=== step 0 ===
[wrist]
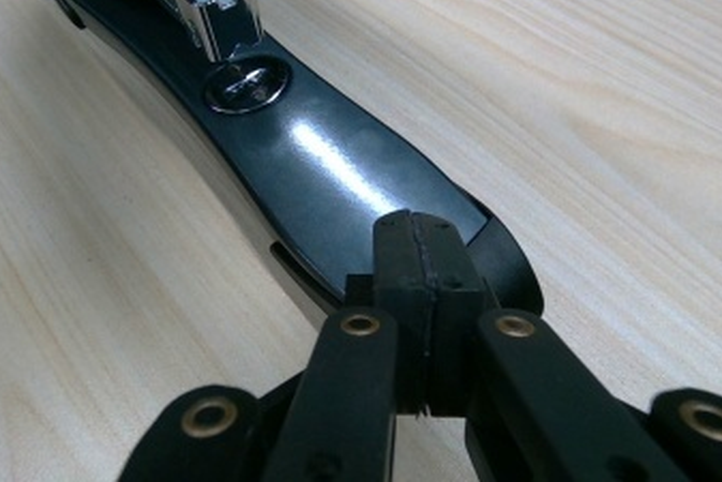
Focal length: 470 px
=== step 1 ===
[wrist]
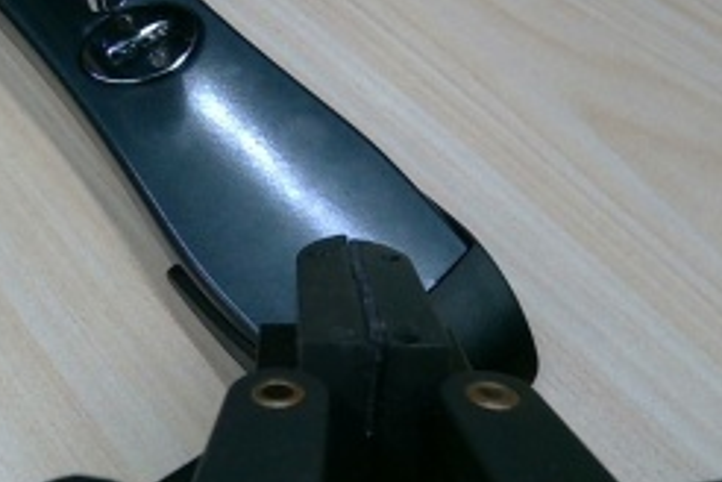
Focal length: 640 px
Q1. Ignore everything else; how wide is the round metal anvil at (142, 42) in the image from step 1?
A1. That'd be about 1.0 in.

